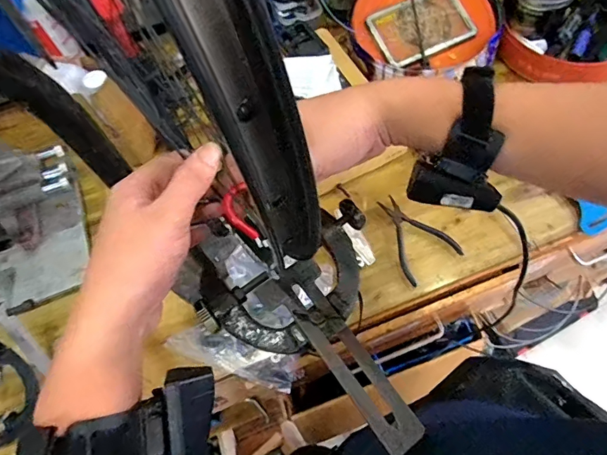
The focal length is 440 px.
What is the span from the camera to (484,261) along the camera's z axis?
2.291ft

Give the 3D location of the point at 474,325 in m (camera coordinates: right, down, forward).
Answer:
(0.354, 0.202, 0.877)

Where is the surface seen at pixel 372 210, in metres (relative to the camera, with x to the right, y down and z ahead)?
(0.117, -0.028, 0.732)

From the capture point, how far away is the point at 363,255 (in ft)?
2.33

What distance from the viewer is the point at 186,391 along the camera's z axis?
0.909 feet

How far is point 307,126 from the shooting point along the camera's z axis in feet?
1.00

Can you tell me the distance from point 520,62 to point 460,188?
660 mm

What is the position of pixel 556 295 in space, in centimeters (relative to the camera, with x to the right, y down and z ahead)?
(60.7, 16.4, 100.4)

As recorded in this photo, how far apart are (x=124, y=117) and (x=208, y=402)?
611 millimetres

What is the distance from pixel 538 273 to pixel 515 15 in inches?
22.68

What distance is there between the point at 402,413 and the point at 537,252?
1.809 ft

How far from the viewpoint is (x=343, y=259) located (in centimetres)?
34.7

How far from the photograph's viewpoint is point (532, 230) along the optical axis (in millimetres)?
723

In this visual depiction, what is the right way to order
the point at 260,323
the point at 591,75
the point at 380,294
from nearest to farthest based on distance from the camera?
the point at 260,323
the point at 380,294
the point at 591,75

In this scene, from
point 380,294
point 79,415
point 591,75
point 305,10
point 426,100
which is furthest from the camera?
point 305,10

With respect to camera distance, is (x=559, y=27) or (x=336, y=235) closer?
(x=336, y=235)

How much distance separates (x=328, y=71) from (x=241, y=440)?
1.03 metres

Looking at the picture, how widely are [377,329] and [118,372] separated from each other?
510mm

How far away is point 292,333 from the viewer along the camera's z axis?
324 mm

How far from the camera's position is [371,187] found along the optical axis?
2.567ft

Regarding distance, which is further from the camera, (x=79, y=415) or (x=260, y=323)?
(x=260, y=323)

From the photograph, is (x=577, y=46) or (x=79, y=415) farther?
(x=577, y=46)

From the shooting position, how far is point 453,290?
0.69 m
